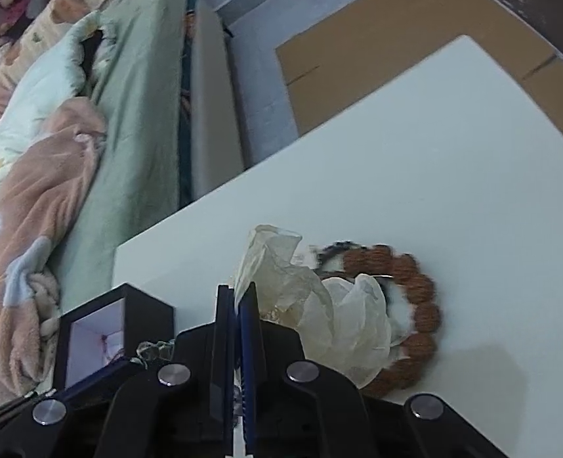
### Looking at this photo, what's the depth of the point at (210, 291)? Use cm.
34.5 centimetres from the camera.

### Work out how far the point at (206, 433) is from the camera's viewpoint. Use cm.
Around 7.2 centimetres.

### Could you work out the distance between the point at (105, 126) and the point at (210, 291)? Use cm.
Roughly 50.1 centimetres in a straight line.

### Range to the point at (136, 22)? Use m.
0.982 metres from the camera.

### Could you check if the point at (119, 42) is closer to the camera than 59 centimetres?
No.

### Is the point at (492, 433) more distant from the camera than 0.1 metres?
Yes.

